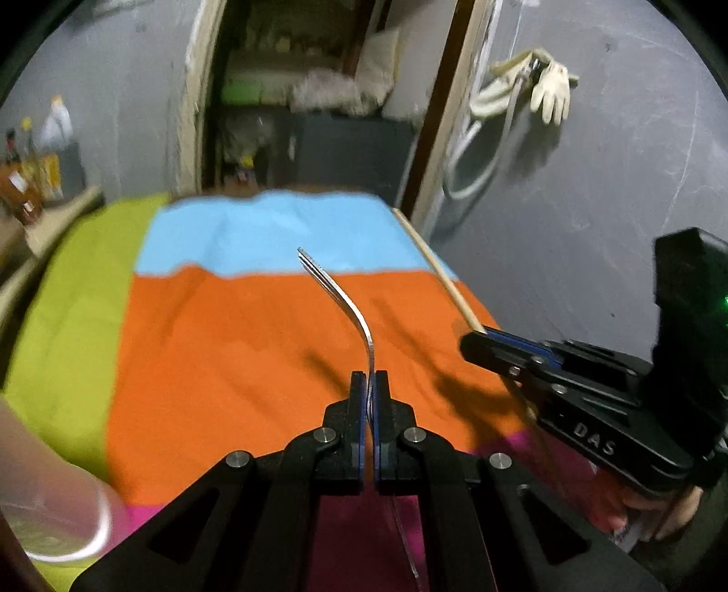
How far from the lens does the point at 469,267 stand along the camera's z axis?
89.1 cm

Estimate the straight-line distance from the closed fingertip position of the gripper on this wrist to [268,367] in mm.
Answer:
81

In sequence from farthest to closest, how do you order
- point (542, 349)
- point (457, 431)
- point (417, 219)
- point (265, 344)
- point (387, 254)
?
point (417, 219)
point (387, 254)
point (265, 344)
point (457, 431)
point (542, 349)

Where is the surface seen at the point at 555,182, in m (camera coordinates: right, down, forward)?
(0.496, -0.324, 0.550)

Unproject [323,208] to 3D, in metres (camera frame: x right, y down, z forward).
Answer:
(-0.056, -0.133, 0.358)

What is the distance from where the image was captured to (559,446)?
16.5 centimetres

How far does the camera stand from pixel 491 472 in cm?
5.9

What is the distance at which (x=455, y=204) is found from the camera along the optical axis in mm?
851

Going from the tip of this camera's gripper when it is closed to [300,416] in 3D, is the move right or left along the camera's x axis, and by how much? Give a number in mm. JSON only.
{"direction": "left", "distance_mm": 39}

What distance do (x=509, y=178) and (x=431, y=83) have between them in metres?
0.609

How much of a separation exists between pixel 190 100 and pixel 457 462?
2.309 ft

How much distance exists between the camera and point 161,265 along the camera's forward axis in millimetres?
208

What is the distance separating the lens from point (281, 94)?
1.327m

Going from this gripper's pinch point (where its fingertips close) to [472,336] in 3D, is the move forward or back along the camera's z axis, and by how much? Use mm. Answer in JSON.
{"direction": "forward", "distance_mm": 22}

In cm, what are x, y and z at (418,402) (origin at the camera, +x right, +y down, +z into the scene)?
(3.7, 6.6, 18.4)

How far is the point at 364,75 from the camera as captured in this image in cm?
120.0

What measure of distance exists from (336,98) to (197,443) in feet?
3.886

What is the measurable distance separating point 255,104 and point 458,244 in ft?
4.782

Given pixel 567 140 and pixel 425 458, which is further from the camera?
pixel 567 140

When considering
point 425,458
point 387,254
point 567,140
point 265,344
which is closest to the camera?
point 425,458

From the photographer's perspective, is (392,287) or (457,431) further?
(392,287)

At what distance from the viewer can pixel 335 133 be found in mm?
890

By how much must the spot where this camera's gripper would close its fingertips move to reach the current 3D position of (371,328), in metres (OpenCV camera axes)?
(0.006, -0.017, 0.100)

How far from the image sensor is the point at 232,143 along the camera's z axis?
4.626 ft

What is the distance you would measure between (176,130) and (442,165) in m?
0.732

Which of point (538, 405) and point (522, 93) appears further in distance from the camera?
point (522, 93)

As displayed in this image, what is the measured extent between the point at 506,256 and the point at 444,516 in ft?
2.735
